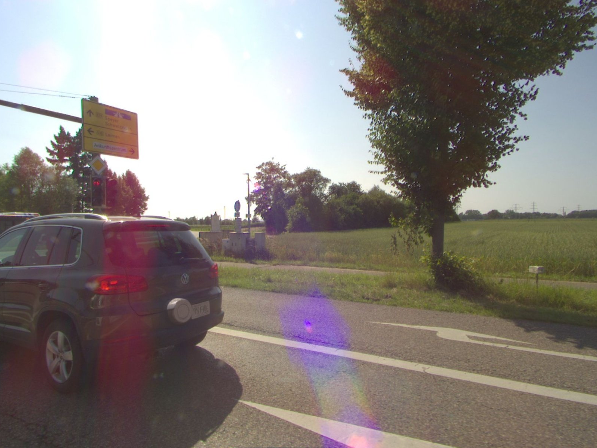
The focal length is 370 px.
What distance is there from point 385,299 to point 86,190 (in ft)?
207

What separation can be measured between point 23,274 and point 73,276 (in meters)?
1.04

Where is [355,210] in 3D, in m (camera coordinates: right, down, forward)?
(8.54, -1.99, 55.90)

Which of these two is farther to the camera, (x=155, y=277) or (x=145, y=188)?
(x=145, y=188)

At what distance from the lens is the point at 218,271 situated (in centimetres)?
448

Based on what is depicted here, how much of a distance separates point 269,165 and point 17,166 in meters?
42.2

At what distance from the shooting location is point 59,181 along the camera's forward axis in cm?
4464

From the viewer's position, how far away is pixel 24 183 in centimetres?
4275

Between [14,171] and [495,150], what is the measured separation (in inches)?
1958

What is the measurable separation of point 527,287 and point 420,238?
245cm

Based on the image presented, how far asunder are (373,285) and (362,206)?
48704mm

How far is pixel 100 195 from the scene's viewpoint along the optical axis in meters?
14.5

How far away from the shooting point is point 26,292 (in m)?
3.73

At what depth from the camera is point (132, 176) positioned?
249 feet

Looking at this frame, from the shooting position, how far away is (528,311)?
7.06m

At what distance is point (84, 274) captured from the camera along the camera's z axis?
320 cm

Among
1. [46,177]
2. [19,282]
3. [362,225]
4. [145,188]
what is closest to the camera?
[19,282]

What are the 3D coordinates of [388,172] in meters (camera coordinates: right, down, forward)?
(2.48, -1.37, 10.38)

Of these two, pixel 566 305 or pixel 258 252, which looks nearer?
pixel 566 305

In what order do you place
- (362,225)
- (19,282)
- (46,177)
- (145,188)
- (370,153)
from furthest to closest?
(145,188), (362,225), (46,177), (370,153), (19,282)

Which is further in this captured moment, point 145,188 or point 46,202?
point 145,188

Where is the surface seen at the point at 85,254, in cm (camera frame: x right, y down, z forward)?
(-196, 27, 326)

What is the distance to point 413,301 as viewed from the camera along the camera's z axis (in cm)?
809
